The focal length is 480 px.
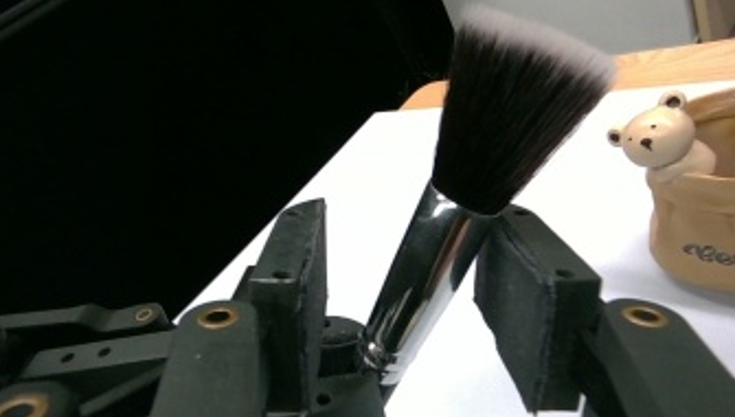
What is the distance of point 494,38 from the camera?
72 millimetres

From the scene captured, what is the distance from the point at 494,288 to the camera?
0.287 feet

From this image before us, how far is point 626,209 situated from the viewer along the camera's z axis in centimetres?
30.5

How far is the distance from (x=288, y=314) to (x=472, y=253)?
36 millimetres

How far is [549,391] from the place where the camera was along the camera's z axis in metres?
0.07

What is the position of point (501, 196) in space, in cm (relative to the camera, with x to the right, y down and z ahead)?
(2.3, -0.2, 8.1)

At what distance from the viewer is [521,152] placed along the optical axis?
75 mm

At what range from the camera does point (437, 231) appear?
0.09 m

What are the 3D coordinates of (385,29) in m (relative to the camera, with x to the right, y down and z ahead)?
(0.056, -0.571, 1.521)

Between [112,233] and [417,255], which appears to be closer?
[417,255]

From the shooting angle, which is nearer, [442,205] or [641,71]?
[442,205]

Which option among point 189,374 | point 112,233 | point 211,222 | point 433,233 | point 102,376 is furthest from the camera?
point 211,222

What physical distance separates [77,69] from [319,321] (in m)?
1.17

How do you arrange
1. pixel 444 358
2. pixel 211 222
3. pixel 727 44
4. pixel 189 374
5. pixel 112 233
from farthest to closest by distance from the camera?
pixel 211 222 → pixel 112 233 → pixel 727 44 → pixel 444 358 → pixel 189 374

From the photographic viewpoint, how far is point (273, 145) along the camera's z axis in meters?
1.39

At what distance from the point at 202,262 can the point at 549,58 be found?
1.28 metres

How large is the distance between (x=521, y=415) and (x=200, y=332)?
0.22 metres

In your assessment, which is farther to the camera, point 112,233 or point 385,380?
point 112,233

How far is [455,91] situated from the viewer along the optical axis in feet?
0.26

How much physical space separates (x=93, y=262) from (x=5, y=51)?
1.538 feet

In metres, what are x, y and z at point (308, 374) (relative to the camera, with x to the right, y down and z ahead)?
(-0.010, 0.029, 0.082)

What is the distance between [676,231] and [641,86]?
0.24 meters

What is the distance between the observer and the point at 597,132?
37.7 centimetres
